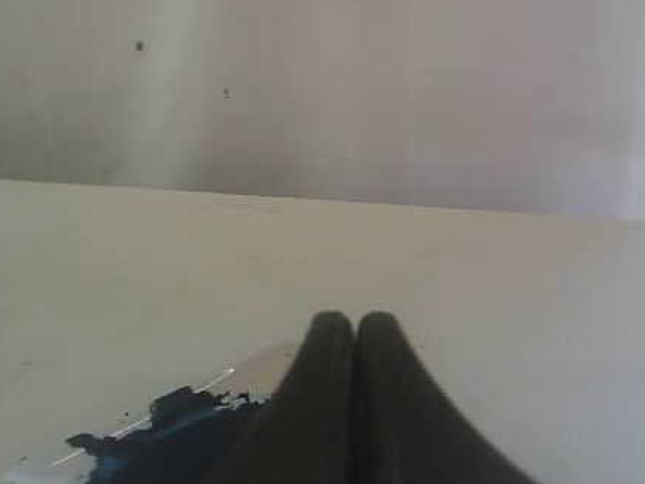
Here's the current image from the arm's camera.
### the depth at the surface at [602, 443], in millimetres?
The depth is 492 millimetres.

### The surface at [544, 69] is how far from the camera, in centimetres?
The camera is 80.6 centimetres from the surface at [544, 69].

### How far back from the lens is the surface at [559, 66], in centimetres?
Close to 80.3 centimetres.

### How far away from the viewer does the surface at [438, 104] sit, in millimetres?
Maybe 839 millimetres.

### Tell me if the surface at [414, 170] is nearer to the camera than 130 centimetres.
yes

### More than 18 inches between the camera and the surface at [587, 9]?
yes

